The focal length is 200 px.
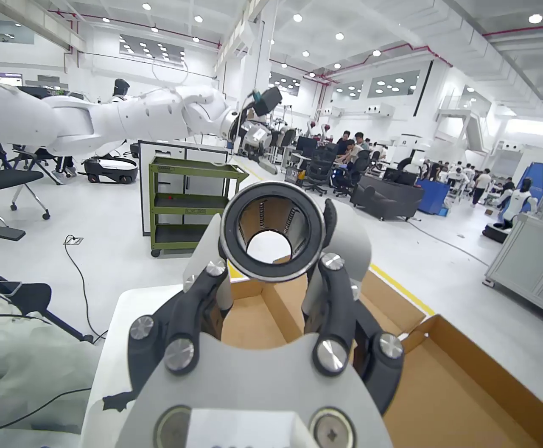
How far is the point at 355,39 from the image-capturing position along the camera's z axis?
478.5 centimetres

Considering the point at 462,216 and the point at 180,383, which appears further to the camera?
the point at 462,216

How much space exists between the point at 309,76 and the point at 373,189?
16.603 ft

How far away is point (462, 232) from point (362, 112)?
4465 mm

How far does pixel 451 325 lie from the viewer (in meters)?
0.31

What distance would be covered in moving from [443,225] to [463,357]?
13.962 feet

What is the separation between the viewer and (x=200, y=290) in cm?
7.8

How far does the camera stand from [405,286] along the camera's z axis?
5.862 feet

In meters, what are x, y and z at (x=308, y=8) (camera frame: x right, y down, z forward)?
(0.897, -4.496, 4.087)

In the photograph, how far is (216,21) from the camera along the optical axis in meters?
4.96

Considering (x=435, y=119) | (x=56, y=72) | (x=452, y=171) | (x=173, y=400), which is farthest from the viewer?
(x=56, y=72)

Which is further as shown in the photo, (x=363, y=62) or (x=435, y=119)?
(x=363, y=62)

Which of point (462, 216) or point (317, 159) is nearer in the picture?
point (317, 159)

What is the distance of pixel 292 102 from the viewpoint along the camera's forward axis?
6.19m

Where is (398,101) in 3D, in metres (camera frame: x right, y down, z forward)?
(3.562, -3.108, 5.255)

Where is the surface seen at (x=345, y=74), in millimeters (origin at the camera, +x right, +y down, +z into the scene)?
(2492, -4496, 6196)

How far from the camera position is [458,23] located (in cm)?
304.1

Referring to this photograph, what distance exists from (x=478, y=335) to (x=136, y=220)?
3.10m

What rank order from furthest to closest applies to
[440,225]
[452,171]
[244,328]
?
[452,171], [440,225], [244,328]

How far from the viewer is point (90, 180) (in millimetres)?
2656

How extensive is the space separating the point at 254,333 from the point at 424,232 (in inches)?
140.76

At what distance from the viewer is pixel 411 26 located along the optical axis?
136.78 inches

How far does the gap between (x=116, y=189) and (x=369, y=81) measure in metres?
7.09
